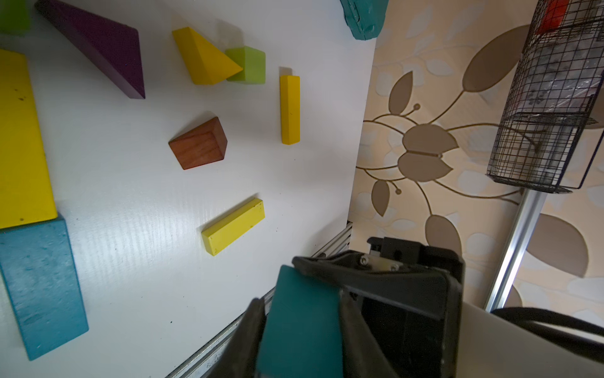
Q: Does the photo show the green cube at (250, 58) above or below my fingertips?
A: above
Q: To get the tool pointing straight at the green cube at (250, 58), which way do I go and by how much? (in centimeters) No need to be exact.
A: 5 cm to the left; 10 cm up
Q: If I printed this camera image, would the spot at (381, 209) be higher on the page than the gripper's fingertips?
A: yes
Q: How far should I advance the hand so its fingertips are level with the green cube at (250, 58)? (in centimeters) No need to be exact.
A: 18 cm
